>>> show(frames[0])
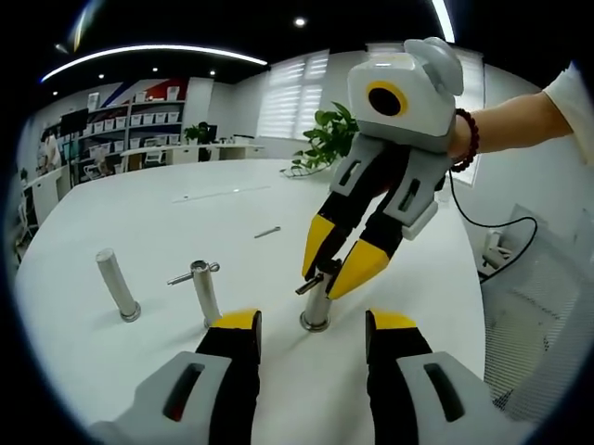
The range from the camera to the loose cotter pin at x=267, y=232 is 30.6cm.
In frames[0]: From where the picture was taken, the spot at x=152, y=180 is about 50.1cm away.
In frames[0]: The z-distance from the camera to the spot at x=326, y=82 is 264.4cm.
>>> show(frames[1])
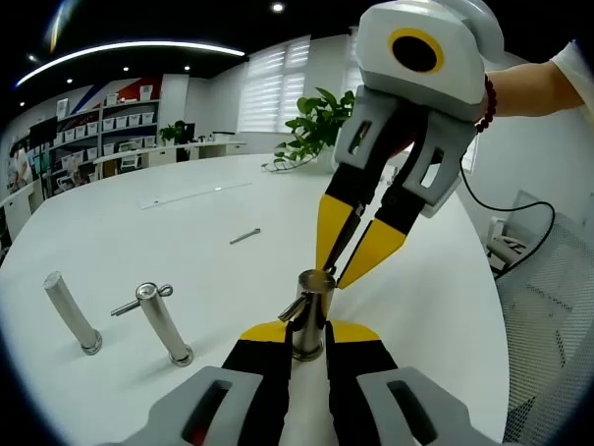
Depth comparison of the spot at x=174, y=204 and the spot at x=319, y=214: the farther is the spot at x=174, y=204.
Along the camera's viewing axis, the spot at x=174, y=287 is 16.7cm out.
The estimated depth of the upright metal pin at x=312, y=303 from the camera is 10.1cm.
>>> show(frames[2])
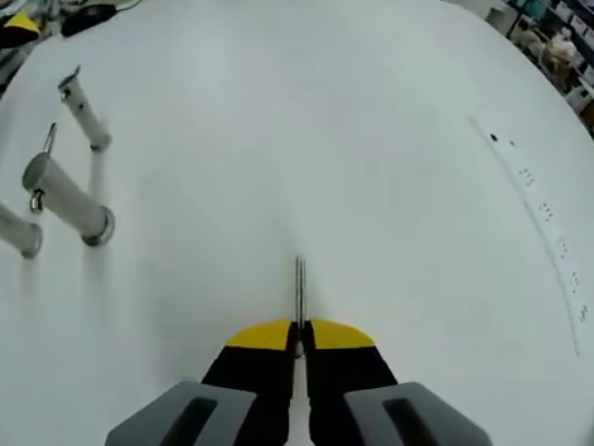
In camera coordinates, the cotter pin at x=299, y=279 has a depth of 13.9cm.
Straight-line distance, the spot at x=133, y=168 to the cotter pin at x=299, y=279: 13.2cm.
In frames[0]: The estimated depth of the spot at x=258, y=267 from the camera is 22.3cm.
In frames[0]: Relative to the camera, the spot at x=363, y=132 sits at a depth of 14.6cm.
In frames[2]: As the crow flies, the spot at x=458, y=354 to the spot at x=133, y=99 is 31.3cm.
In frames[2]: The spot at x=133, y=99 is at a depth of 18.2cm.
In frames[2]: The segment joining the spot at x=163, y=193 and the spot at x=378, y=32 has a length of 33.1cm.
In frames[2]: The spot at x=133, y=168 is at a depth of 15.5cm.
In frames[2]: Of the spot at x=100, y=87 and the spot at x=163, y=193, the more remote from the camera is the spot at x=100, y=87.
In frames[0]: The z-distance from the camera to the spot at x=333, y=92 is 261.8cm.
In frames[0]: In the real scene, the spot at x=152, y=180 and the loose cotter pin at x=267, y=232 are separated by 53.6cm, point to point.
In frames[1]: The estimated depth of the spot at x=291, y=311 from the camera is 9.5cm.
